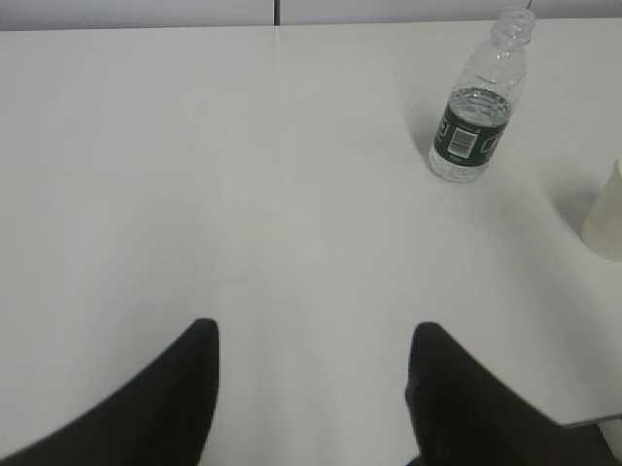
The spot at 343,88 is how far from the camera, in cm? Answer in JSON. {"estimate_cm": 58.8}
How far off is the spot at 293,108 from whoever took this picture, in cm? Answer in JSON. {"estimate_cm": 55.6}
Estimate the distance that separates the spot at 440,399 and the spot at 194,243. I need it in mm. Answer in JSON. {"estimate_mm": 349}
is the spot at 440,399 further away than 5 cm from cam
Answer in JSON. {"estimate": true}
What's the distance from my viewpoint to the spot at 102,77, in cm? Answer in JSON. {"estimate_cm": 56.5}
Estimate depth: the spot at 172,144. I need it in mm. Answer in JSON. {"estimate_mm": 501}
